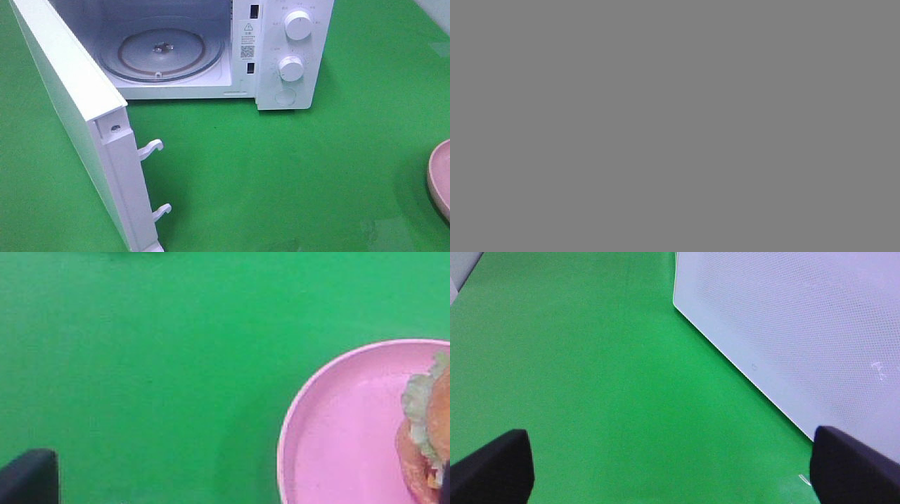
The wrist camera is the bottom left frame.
> Which way should I jog the tool to line it up with the round pink plate at pixel (341, 486), left or right? Reply in plain English.
My answer: right.
> gripper pushed 10 centimeters where it points... still short of the round pink plate at pixel (341, 486)? Answer yes or no.
yes
